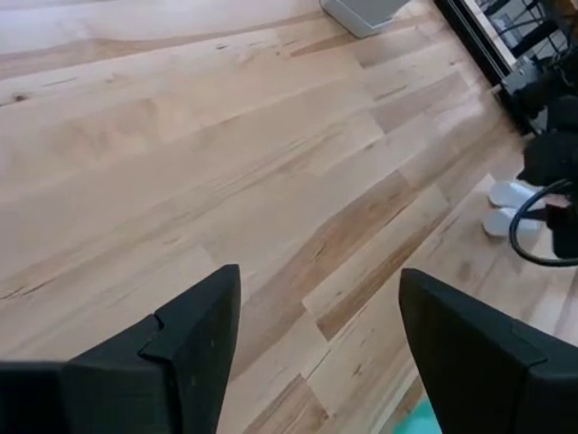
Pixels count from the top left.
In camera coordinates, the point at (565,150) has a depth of 15.4in.
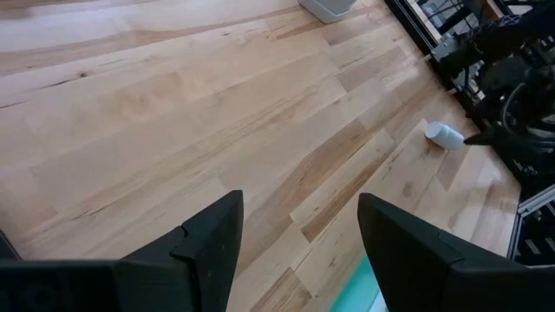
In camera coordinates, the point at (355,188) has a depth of 16.5in.
